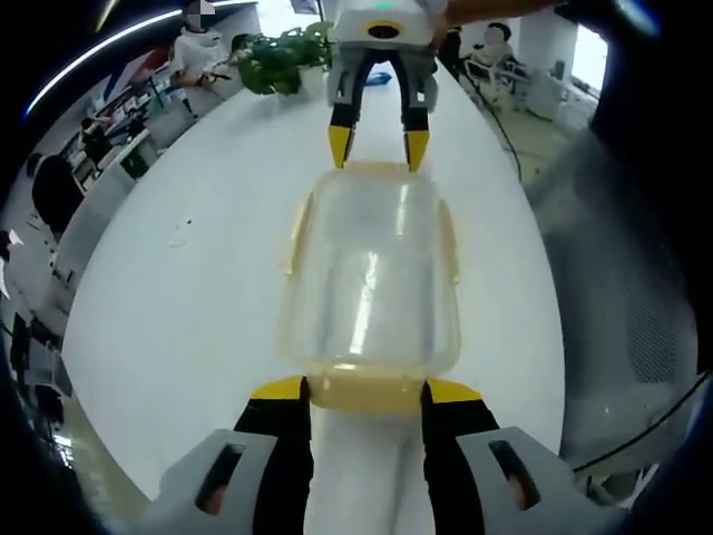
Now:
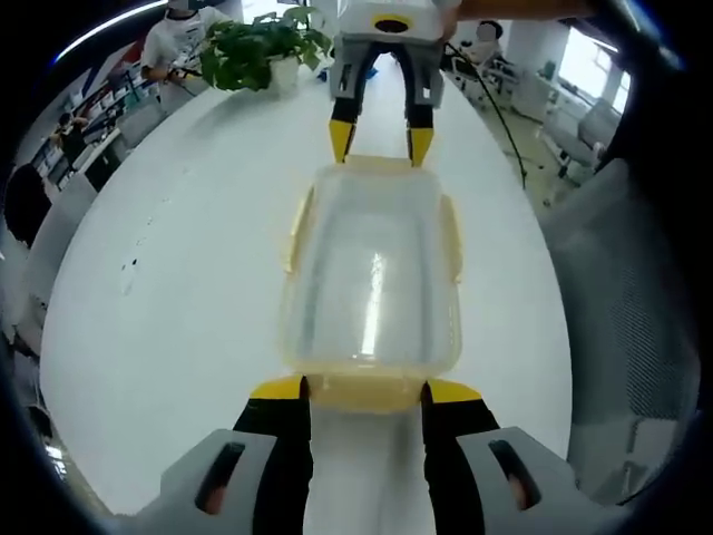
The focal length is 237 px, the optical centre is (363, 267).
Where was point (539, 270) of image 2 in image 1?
[519, 220]
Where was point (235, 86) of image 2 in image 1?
[267, 91]
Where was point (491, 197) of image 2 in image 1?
[479, 171]
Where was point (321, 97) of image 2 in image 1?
hidden
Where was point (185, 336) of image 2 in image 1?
[237, 265]
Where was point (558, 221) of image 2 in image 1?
[537, 186]
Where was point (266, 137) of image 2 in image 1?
[300, 132]
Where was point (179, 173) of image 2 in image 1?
[225, 160]
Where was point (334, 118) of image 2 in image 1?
moved
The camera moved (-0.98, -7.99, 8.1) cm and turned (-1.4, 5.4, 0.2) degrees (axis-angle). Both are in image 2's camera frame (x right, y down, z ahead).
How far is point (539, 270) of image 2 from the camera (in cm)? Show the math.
Same point in image 1: (519, 220)
Lens distortion: too large to triangulate
Depth ~ 22.5 cm
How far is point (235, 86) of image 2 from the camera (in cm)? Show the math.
Same point in image 1: (267, 91)
Lens distortion: too large to triangulate
Depth ~ 43.8 cm
